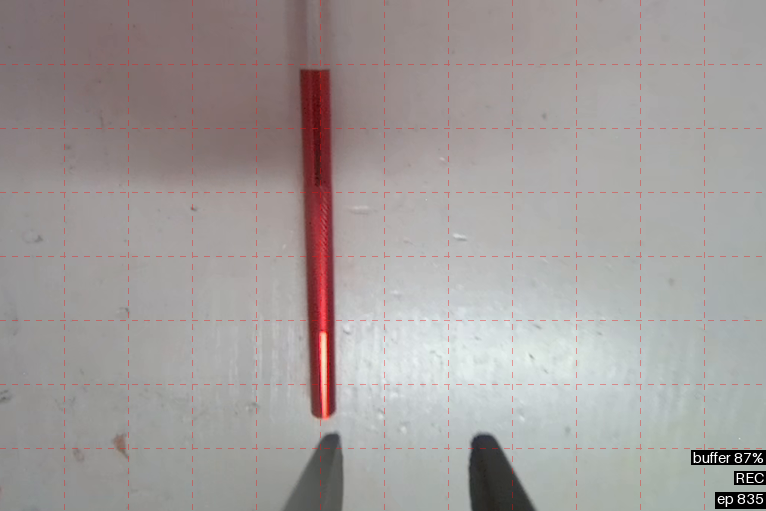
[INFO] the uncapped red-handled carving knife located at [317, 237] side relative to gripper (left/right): Left.
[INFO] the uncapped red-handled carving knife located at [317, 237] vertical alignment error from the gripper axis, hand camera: Up 13 millimetres.
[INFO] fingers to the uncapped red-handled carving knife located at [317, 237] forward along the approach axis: 55 millimetres.
